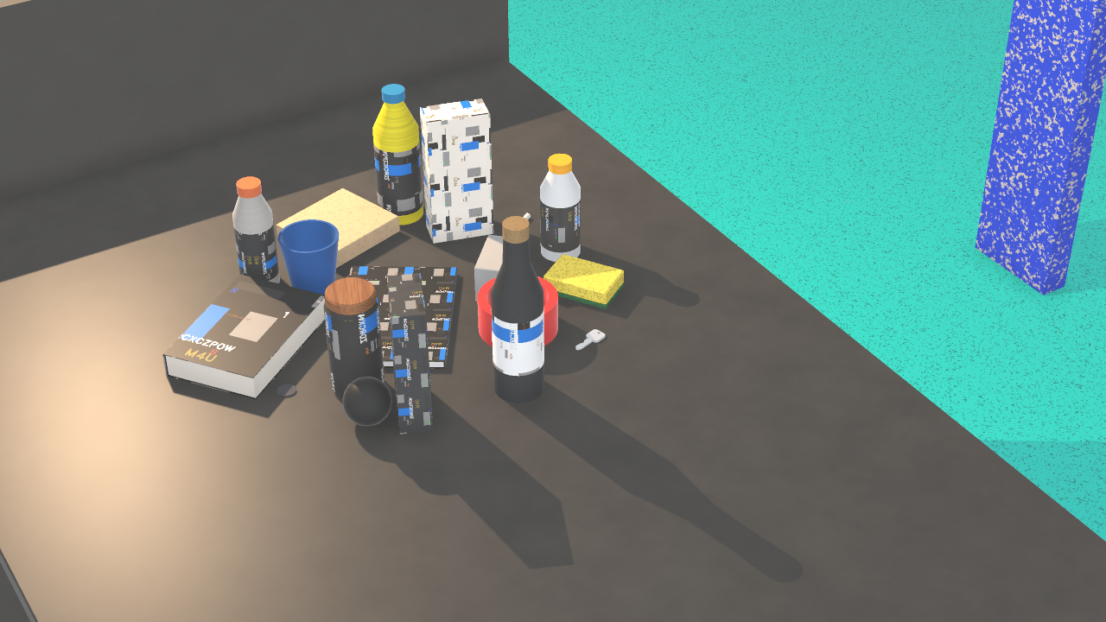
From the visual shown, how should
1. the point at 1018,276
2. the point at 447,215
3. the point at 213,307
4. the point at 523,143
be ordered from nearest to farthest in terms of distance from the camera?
the point at 213,307
the point at 447,215
the point at 523,143
the point at 1018,276

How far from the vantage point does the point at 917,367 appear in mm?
3441

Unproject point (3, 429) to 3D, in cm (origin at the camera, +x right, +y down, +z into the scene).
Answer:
(-63.3, 13.7, 207.7)

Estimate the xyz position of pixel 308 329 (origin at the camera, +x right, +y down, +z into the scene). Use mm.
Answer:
(-299, 23, 2213)

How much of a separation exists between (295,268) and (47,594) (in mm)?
559

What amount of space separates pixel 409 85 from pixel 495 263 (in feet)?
1.886

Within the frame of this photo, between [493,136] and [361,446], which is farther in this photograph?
[493,136]

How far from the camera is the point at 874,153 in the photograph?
408.6 cm

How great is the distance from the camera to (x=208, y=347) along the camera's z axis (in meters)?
2.147

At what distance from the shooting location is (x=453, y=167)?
2325mm

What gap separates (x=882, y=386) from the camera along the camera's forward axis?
2133 mm

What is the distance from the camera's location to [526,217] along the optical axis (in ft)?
7.951

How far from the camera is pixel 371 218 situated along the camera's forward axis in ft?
7.843

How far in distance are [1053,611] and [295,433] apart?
854 mm

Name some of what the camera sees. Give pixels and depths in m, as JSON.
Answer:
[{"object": "coin", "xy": [286, 390], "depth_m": 2.130}, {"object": "jar", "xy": [352, 332], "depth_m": 2.052}]

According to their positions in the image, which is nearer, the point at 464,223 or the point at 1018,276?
the point at 464,223

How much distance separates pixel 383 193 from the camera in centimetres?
240.1

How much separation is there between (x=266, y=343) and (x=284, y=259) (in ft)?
0.482
